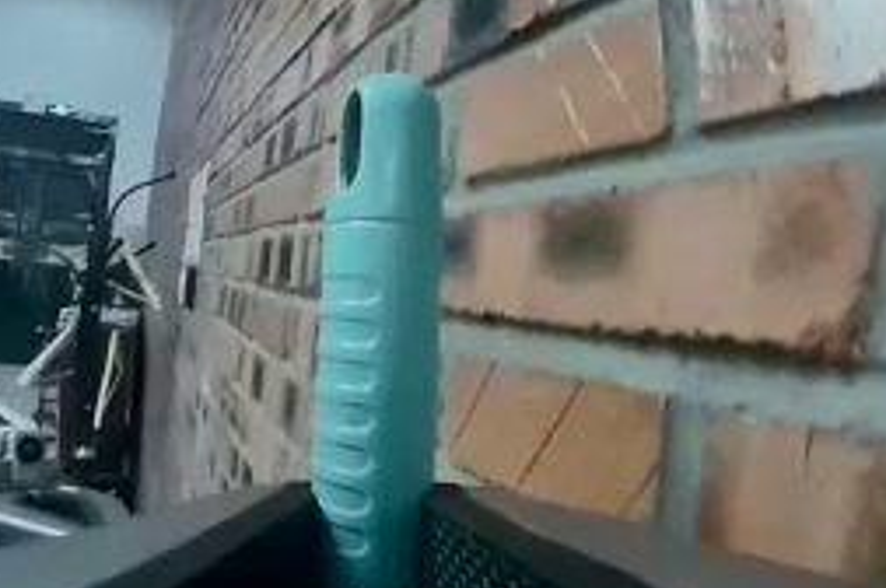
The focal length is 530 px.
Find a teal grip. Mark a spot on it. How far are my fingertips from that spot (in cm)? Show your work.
Where the fingertips would meet: at (335, 481), depth ≈ 10.7 cm
Teal grip: at (376, 313), depth ≈ 10.5 cm
Forward = object depth - fingertip depth = 10.5 - 10.7 = -0.2 cm
Right of the fingertips ≈ 0.9 cm
Down from the fingertips ≈ -3.7 cm
Straight-line distance = √(forward² + right² + down²) = √((-0.2)² + 0.9² + (-3.7)²) = 3.8 cm
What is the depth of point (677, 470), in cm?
12.9
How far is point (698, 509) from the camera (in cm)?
12.1
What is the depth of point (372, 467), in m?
0.102
